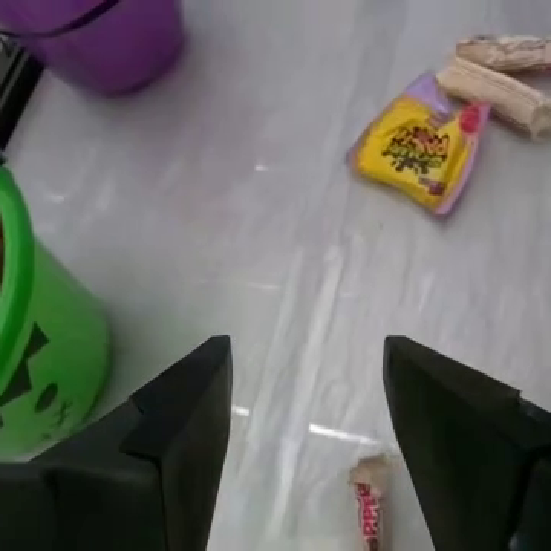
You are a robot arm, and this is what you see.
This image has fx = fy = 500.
Prompt: How far are the pincers' tips from the green bucket located at (x=61, y=329)? In centimetres, please.
Response: 16.7

Prompt: Is the gap between the fingertips and the small candy located at (x=366, y=505) smaller than 9.1 centimeters?
Response: No.

